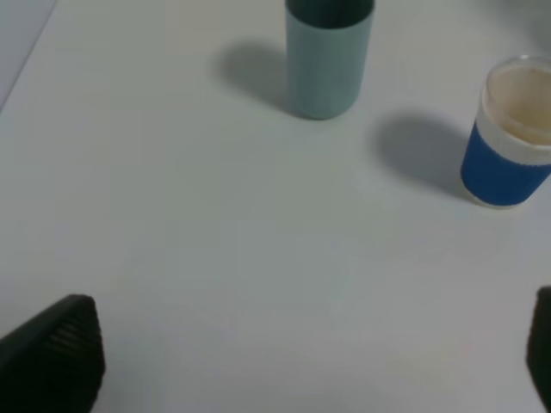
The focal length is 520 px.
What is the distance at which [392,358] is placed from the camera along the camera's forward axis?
333 mm

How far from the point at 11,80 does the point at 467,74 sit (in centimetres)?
40.5

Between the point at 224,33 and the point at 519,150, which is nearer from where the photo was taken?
the point at 519,150

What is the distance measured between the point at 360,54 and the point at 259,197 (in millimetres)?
132

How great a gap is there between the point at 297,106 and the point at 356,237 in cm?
13.1

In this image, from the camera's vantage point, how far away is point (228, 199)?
403 millimetres

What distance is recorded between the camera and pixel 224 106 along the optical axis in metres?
0.454

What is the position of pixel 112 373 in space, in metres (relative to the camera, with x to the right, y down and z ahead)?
(-0.107, 0.105, 0.335)

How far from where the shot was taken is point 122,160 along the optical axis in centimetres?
42.5

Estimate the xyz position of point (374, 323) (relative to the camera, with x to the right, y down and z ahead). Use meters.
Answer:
(0.063, 0.076, 0.346)

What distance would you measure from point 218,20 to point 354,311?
322 mm

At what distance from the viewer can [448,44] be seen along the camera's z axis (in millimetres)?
483

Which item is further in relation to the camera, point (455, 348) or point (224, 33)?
point (224, 33)

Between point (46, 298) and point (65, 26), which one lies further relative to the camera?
point (65, 26)

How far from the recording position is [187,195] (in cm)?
40.5

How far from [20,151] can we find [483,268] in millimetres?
370

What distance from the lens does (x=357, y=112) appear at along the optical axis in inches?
17.57

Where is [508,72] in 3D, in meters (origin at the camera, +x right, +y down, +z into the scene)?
(0.146, -0.088, 0.338)

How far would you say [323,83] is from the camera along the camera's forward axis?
405 mm

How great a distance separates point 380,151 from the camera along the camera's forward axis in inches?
16.70

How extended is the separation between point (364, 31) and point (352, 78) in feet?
0.144
